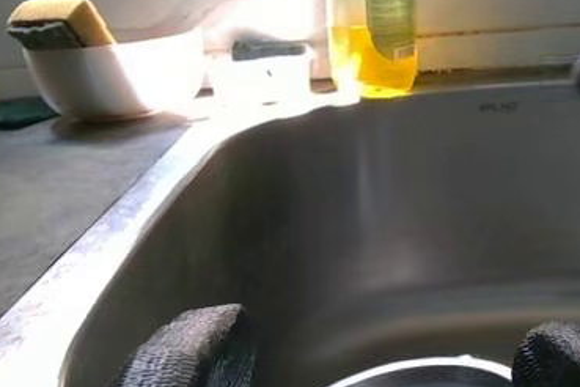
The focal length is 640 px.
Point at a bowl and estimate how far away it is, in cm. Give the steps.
Position in the image: (123, 81)
Opposite edges: (38, 89), (203, 68)
Apparent size = √((203 − 38)² + (89 − 68)²) = 166 px
Real size ≈ 12.1 cm
Depth = focal length × real size / apparent size = 640 × 12.1 / 166 = 46.7 cm
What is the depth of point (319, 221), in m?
0.492
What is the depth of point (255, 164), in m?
0.438
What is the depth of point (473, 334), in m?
0.522
